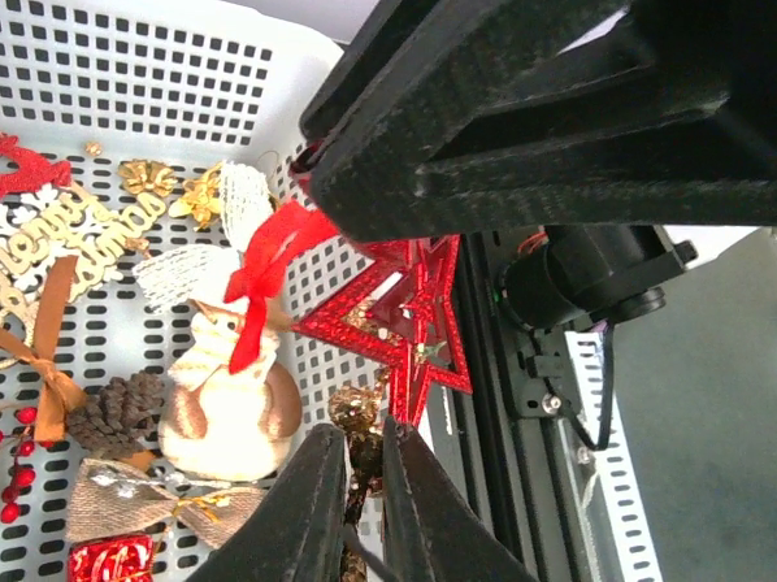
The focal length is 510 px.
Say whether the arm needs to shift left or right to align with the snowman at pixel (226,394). Left
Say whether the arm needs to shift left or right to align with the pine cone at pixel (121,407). Left
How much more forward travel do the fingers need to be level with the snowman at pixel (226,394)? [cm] ~16.3 centimetres
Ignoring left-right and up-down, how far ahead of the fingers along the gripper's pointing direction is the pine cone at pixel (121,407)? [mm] ~128 millimetres
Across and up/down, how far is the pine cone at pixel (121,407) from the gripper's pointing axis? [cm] Left 12.4 centimetres; down 10.0 centimetres
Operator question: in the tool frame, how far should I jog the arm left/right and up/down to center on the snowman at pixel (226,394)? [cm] Left 8.2 centimetres; down 11.9 centimetres
